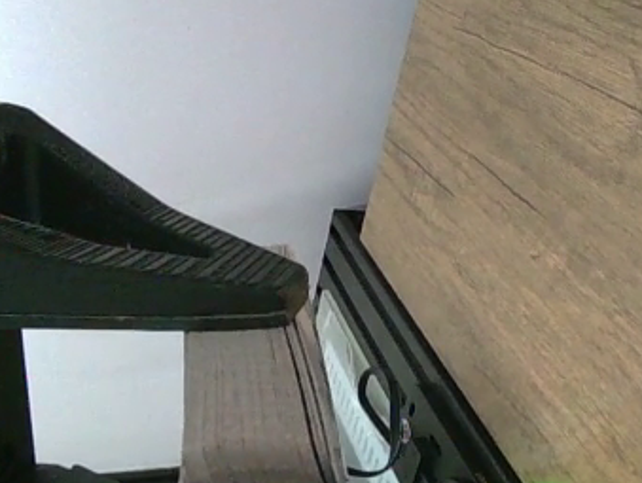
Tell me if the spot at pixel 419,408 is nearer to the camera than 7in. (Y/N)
N.
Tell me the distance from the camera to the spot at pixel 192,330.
Roughly 4in.
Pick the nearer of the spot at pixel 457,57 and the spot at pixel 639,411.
The spot at pixel 639,411.
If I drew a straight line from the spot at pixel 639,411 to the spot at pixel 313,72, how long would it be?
Roughly 14in.
